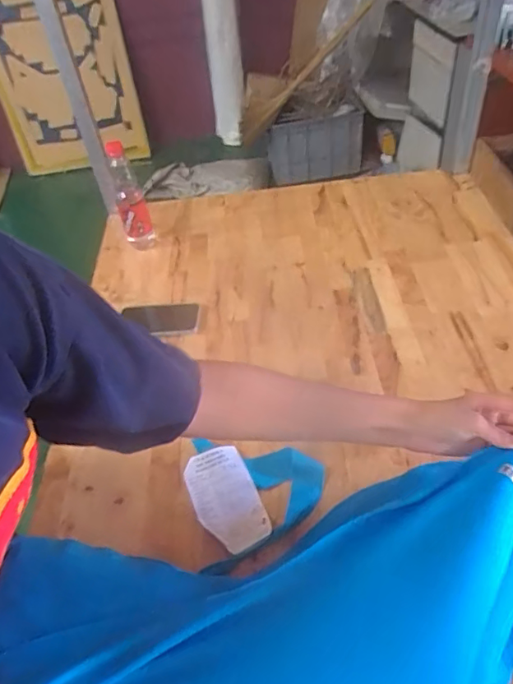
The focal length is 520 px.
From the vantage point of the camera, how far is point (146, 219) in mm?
1034

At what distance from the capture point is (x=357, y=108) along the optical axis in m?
2.66

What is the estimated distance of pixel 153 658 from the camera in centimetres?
48.6

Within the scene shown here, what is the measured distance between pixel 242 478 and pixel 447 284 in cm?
50.3

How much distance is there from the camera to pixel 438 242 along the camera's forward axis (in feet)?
3.22

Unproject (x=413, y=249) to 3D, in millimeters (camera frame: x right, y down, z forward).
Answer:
(299, -175, 991)

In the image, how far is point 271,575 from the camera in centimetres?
52.4

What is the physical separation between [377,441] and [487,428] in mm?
114

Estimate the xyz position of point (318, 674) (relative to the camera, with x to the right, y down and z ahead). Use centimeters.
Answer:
(5.7, 30.3, 47.6)

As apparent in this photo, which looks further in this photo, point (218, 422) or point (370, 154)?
point (370, 154)

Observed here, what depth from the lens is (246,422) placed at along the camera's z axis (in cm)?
51.0

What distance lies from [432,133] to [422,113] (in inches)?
4.10

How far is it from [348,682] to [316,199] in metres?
0.91

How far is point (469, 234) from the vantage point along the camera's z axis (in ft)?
3.27

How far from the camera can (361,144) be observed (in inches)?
105.57

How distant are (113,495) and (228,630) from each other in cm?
26.4

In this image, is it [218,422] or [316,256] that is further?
[316,256]

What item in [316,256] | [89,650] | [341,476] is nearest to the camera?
[89,650]

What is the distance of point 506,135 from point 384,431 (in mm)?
1863

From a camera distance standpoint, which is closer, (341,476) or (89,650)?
(89,650)

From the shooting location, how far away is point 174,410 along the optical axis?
1.432 ft

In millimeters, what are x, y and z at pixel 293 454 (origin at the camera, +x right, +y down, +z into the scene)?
(48, 147, 685)

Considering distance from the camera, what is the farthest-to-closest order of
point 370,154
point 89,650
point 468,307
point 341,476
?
point 370,154, point 468,307, point 341,476, point 89,650
